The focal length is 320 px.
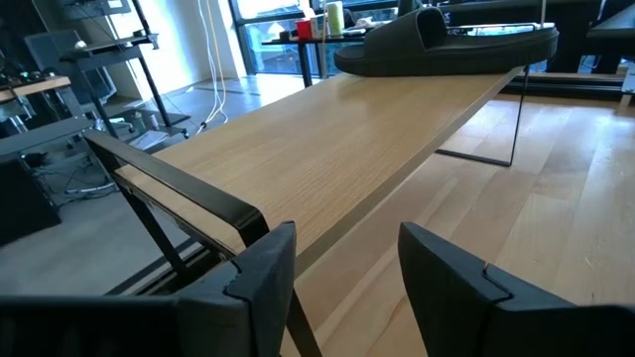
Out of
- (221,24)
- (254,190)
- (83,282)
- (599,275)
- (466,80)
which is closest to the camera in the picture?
(254,190)

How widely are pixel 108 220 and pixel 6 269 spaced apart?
563mm

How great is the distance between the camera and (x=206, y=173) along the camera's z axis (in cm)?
23.0

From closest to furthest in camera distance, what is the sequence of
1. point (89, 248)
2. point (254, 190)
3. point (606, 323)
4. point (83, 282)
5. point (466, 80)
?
point (606, 323) < point (254, 190) < point (466, 80) < point (83, 282) < point (89, 248)

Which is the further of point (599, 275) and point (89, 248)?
point (89, 248)

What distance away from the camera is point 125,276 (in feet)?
5.48

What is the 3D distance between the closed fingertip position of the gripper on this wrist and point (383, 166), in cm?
10.0

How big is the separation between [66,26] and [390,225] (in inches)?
175.51

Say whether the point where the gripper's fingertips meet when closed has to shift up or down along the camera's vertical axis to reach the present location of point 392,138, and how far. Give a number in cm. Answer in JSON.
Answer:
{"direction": "up", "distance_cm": 5.1}

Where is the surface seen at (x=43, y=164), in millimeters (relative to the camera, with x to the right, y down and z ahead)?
(-2148, -139, 2459)

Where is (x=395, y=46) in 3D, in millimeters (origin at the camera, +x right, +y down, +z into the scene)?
(84, -153, 360)

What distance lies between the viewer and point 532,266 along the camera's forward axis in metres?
0.29

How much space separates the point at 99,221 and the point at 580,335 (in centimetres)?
267.9

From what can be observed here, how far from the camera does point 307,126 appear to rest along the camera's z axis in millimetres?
274

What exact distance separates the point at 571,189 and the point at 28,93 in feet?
10.31

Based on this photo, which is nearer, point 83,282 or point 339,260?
point 339,260

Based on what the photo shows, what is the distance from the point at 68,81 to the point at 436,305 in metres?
3.16

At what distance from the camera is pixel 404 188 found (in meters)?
0.43

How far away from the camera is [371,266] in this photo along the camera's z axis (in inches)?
12.54

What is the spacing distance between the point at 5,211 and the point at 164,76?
2404 millimetres

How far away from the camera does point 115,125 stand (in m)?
3.40

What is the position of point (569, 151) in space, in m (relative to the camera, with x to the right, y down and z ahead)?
(0.351, -0.044, 0.448)

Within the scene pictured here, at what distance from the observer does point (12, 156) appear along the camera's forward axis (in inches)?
81.45

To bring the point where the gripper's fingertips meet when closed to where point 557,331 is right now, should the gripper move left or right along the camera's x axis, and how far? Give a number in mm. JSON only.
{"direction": "right", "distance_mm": 23}

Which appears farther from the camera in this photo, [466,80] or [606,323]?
[466,80]

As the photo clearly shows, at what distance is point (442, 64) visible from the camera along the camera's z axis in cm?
34.5

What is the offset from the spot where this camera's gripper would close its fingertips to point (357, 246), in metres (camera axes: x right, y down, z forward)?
(0.030, 0.050, 0.237)
